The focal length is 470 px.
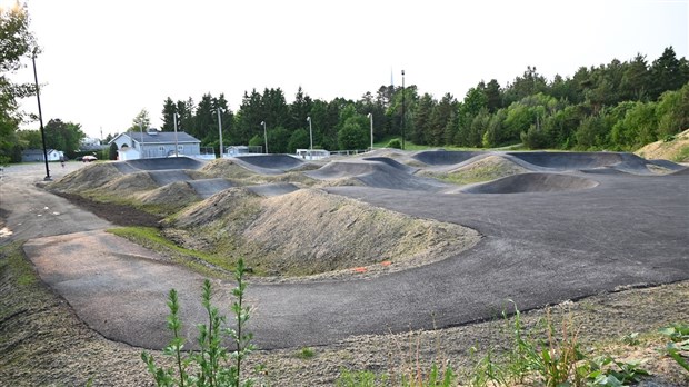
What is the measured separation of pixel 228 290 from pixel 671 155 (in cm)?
4116

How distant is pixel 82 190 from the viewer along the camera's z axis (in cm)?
3325

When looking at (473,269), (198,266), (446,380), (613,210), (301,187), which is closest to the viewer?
(446,380)

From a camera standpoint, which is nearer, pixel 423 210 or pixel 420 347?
pixel 420 347

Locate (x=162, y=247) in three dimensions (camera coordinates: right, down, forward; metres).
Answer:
(-5.55, 1.65, 14.45)

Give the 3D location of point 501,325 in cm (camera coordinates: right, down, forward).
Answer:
(218, 183, 656)

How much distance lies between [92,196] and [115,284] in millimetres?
23697

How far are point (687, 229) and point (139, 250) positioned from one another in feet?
46.9

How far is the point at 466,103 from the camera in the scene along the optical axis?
79.2m

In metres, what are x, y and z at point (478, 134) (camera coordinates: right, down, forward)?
(19.77, -8.78, 69.88)

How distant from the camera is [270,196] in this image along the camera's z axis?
21.7 metres

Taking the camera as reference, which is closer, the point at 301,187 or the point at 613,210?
the point at 613,210

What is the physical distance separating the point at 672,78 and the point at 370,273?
72.5m

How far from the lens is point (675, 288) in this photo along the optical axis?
25.2ft

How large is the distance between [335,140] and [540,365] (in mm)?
76672

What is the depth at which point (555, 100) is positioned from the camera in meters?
78.0

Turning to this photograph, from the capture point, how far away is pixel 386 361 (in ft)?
18.2

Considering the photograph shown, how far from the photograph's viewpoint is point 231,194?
21312 millimetres

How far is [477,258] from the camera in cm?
975

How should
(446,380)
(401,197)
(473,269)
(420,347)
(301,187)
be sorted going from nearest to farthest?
(446,380) → (420,347) → (473,269) → (401,197) → (301,187)

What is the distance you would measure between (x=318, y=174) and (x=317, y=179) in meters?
2.86

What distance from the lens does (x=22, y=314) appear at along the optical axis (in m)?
8.27

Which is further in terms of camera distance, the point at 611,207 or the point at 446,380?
the point at 611,207
